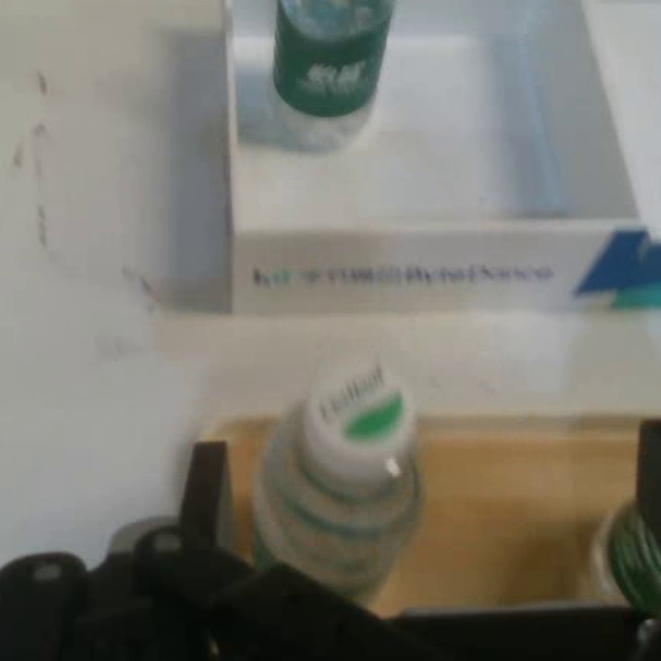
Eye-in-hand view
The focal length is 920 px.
Width across the white cap, please. Answer in centimetres. Best guess: 3.2 centimetres.
Is the white cap or the box at x=548, y=157 the nearer one? The white cap is in front.
